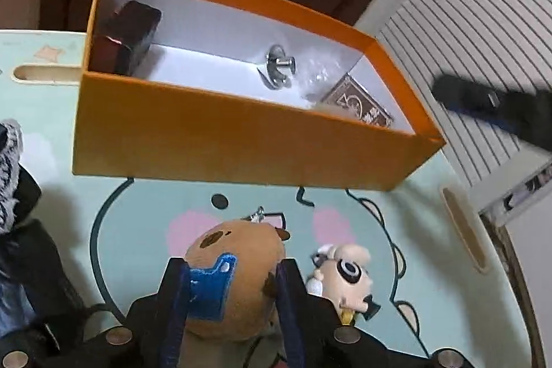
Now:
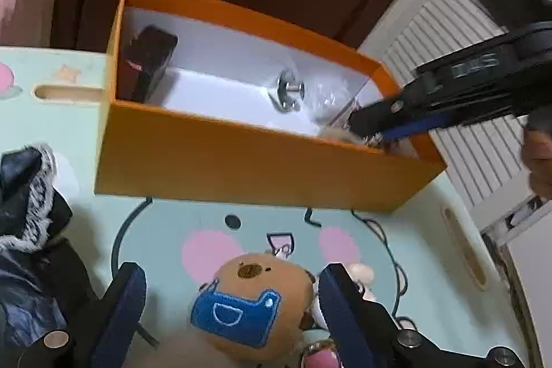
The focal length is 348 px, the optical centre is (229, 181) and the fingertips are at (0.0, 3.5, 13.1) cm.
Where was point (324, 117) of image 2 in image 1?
[316, 93]
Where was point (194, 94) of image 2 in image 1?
[180, 69]
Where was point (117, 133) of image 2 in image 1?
[92, 108]
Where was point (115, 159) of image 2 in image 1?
[92, 136]
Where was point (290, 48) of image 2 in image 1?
[281, 23]
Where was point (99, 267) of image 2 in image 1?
[76, 251]
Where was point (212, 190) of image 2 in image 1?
[198, 168]
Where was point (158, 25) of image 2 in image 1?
[140, 0]
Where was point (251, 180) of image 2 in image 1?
[239, 156]
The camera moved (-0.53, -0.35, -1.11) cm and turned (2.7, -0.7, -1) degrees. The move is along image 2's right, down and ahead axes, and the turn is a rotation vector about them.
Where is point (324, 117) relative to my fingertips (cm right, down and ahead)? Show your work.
Same point in image 1: (316, 93)
Lens distortion: small
Corrected for the turn = (316, 93) rotated by (-2.7, 0.7, 1) degrees = (321, 112)
Parallax in y = 112 - 117 = -5 px, too small to triangulate
Depth ≈ 29.8 cm
Right of the camera ≈ 8.5 cm
Down from the camera ≈ -5.7 cm
From the fingertips = (right, down, depth) - fingertips = (8.5, -5.7, 29.8) - (0.0, 3.5, 13.1) = (8.5, -9.2, 16.7) cm
Between the fingers? no
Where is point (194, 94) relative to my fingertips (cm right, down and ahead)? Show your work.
Same point in image 1: (180, 69)
Lens distortion: small
Corrected for the turn = (180, 69) rotated by (-2.7, 0.7, 1) degrees = (187, 86)
Parallax in y = 86 - 94 = -8 px, too small to triangulate
Depth ≈ 25.7 cm
Right of the camera ≈ -2.6 cm
Down from the camera ≈ -6.6 cm
From the fingertips = (right, down, depth) - fingertips = (-2.6, -6.6, 25.7) - (0.0, 3.5, 13.1) = (-2.6, -10.1, 12.6) cm
Between the fingers? no
